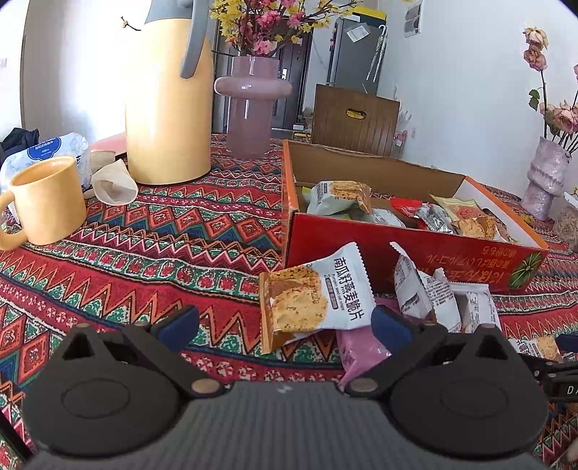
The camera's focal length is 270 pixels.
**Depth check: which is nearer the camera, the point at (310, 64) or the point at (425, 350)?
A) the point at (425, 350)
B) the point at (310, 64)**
A) the point at (425, 350)

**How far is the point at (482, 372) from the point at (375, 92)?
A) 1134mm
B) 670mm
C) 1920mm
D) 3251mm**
D) 3251mm

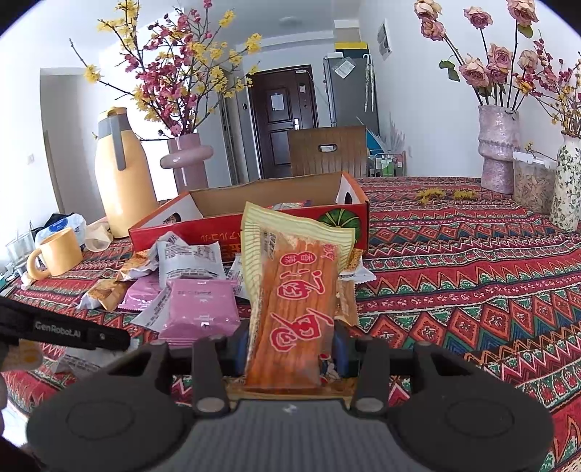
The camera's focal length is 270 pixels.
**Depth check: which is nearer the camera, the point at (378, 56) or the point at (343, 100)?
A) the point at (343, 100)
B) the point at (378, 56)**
B) the point at (378, 56)

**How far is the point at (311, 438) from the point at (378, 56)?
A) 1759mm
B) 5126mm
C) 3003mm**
C) 3003mm

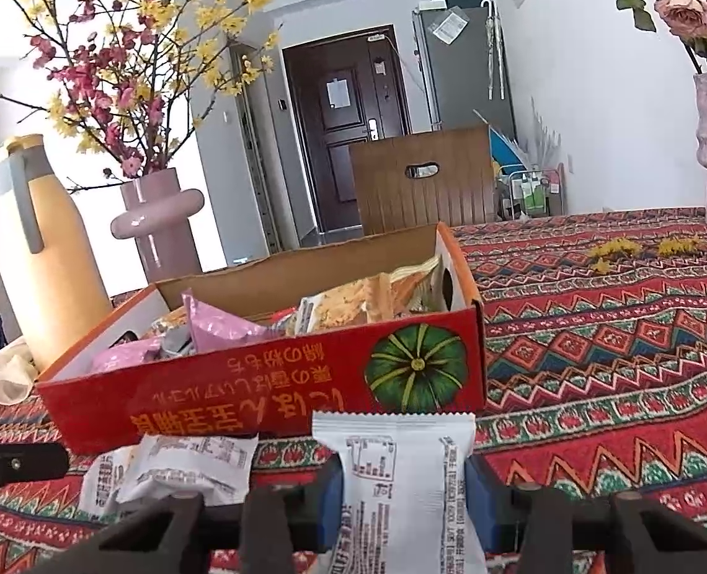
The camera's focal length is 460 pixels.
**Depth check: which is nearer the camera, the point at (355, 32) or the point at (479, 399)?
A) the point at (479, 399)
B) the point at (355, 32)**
A) the point at (479, 399)

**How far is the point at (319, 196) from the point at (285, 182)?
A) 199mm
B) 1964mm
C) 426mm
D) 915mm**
D) 915mm

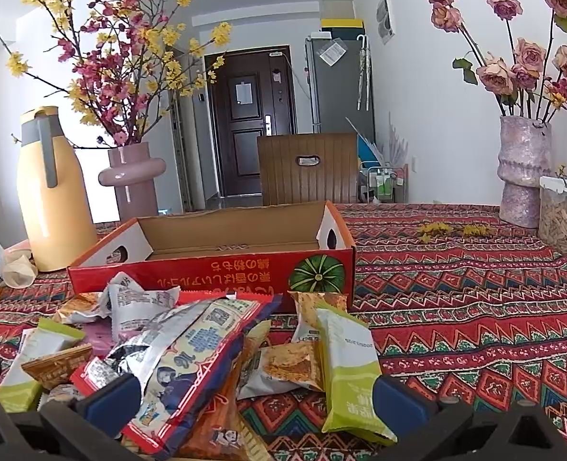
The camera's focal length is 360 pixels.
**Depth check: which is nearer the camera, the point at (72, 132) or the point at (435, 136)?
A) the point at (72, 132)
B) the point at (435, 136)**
B) the point at (435, 136)

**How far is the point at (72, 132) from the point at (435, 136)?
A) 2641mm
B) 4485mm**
A) 2641mm

